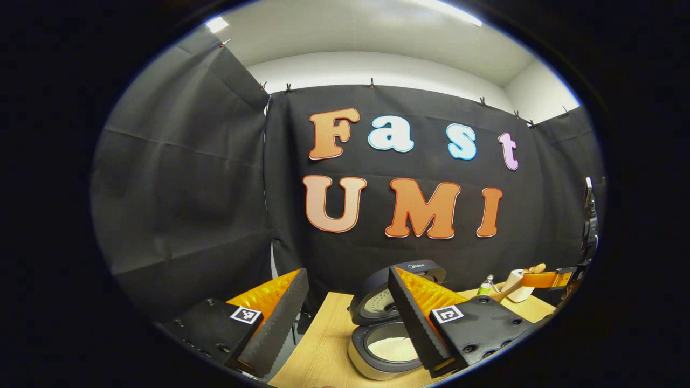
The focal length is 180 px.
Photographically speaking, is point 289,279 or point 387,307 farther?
point 387,307

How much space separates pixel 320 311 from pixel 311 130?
1065 millimetres

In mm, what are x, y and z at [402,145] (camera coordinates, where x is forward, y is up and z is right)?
(793, 292, 293)

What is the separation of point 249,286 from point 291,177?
0.745 meters

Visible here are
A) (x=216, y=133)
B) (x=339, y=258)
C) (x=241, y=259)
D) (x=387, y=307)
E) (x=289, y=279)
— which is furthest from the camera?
(x=339, y=258)

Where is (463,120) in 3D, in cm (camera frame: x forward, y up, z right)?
(72.5, 49.9, 69.0)

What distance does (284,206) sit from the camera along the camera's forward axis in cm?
94.9

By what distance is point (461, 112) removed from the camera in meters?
0.725

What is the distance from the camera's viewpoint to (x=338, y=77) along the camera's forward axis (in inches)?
36.35

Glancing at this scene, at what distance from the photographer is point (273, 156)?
3.101ft

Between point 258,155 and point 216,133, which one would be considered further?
point 258,155

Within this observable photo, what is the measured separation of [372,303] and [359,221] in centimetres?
51.1

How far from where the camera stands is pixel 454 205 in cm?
72.2

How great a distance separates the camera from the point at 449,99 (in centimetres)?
73.8

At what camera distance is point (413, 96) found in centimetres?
78.4

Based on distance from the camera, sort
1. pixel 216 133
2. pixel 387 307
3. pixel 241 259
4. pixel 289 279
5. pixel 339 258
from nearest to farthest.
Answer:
1. pixel 289 279
2. pixel 387 307
3. pixel 216 133
4. pixel 241 259
5. pixel 339 258

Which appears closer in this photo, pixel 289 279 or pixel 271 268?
pixel 289 279

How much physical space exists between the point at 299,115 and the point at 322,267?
1.022m

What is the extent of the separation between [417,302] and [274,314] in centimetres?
8.9

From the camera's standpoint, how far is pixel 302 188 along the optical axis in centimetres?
94.4

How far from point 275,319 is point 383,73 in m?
1.364

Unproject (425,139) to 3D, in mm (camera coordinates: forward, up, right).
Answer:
(772, 331, 417)

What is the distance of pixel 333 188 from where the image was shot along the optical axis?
870 millimetres
